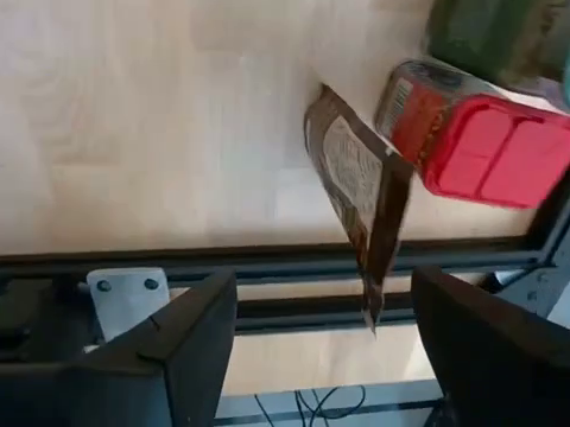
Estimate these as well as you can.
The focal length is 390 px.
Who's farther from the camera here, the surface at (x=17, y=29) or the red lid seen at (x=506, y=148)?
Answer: The surface at (x=17, y=29).
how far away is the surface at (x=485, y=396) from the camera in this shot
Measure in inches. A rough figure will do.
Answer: About 3in.
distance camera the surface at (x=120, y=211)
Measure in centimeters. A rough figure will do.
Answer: About 25cm.
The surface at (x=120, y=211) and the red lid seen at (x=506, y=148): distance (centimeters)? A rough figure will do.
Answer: About 22cm.
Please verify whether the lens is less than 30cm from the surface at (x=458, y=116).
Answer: Yes.
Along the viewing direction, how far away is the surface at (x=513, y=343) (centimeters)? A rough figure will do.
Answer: About 6cm.
